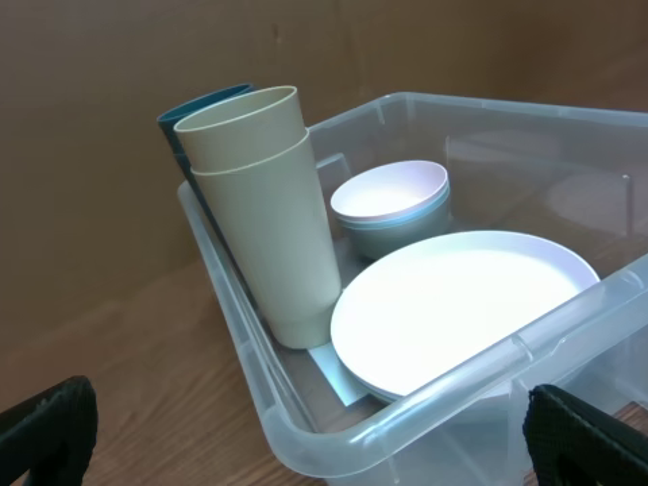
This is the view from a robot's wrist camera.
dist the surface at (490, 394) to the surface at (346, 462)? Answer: 5.1 centimetres
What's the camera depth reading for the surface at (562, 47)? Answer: 78.6 centimetres
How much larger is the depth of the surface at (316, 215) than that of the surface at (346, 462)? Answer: 19.3 centimetres
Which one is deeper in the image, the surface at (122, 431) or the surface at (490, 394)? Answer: The surface at (122, 431)
